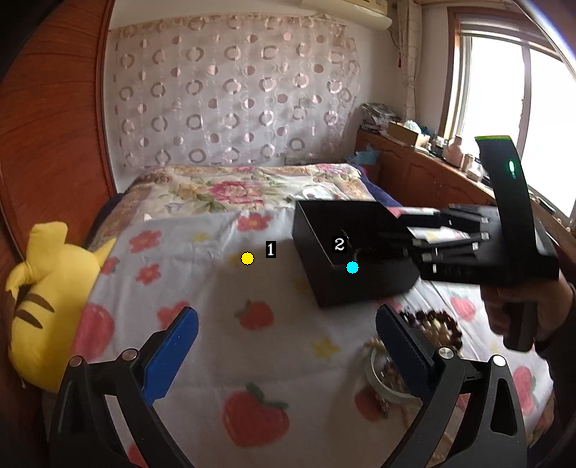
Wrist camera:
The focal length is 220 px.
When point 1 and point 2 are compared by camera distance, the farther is point 1.
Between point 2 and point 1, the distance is 13.5 centimeters.
